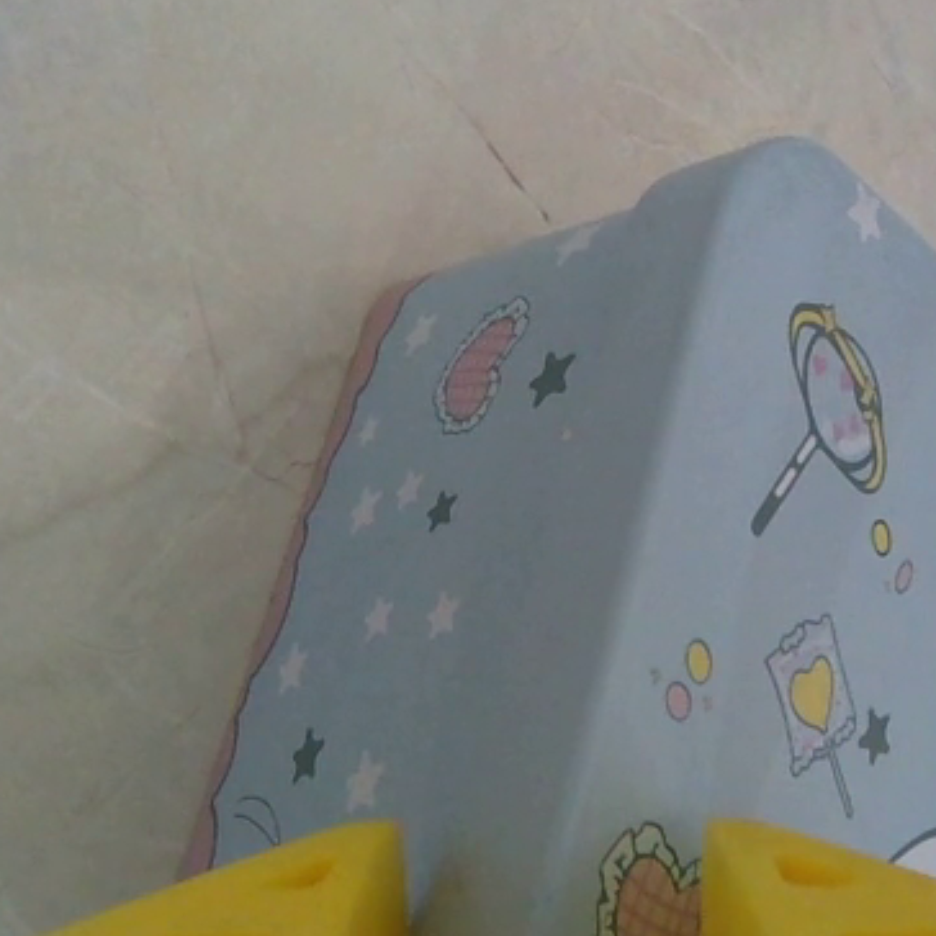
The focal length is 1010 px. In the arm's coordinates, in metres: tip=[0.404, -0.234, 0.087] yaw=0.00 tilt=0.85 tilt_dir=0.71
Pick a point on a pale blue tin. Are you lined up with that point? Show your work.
Pale blue tin: at (765, 567)
Spot straight below the gripper: (552, 874)
Gap right in the image ≈ 0.020 m
Gap up in the image ≈ 0.028 m
Image right, in the arm's axes = (cos(yaw), sin(yaw)) = (cos(0.00), sin(0.00)) = (1.000, 0.000)
Image up, in the arm's axes = (-sin(yaw), cos(yaw)) = (0.000, 1.000)
Move = gap right × image right + gap up × image up = 0.020 × (1.000, 0.000) + 0.028 × (0.000, 1.000) = (0.020, 0.028) m
Target = tip + move = (0.404, -0.234) + (0.020, 0.028) = (0.424, -0.206) m
Length of the move = √(0.020² + 0.028²) = 0.034 m
Lined up (within 0.02 m)? 0.034 ≥ 0.02, so no
